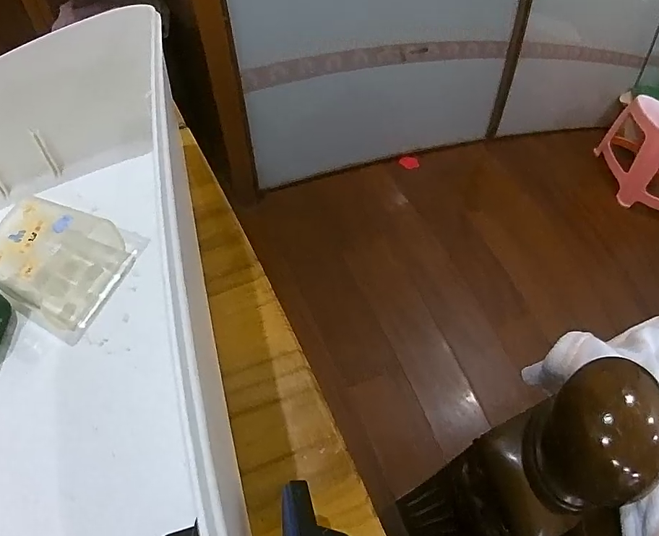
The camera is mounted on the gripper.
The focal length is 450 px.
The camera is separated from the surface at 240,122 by ninety centimetres.
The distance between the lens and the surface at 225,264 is eighteen centimetres.
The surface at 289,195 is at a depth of one hundred eleven centimetres.
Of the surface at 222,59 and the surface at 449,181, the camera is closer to the surface at 222,59.
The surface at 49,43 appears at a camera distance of seventeen centimetres.
